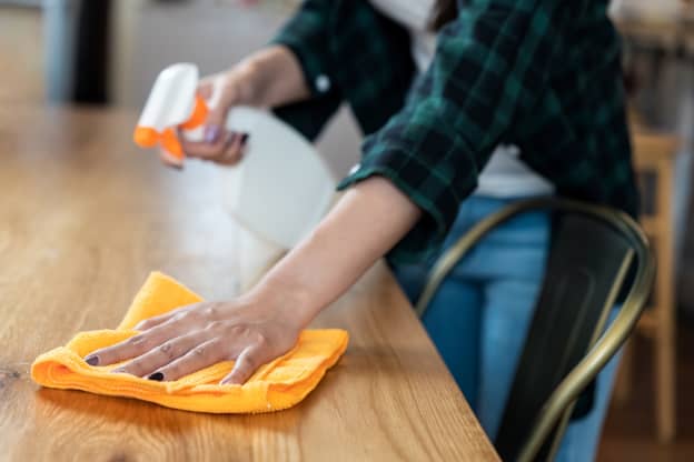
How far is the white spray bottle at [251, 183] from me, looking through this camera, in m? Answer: The depth is 1.594 m.
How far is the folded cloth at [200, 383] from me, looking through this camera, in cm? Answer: Roughly 111.5 cm from the viewpoint.
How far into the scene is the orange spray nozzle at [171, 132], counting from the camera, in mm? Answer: The orange spray nozzle at [171, 132] sits about 1458 mm away.
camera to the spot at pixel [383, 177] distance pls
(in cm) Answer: Roughly 130.0 cm.
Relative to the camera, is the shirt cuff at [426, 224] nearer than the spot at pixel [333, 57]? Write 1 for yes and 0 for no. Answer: 1
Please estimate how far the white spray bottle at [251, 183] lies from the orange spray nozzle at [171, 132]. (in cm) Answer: That's roughly 15.9 cm.
